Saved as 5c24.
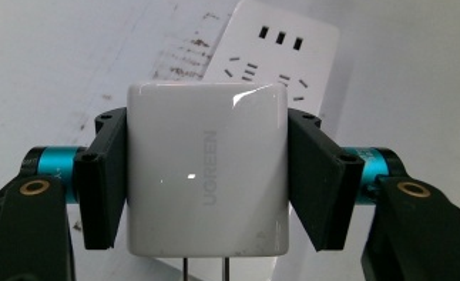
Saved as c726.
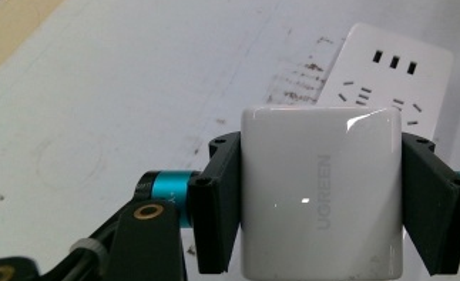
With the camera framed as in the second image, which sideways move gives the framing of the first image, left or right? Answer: right
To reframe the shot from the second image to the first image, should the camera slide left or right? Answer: right
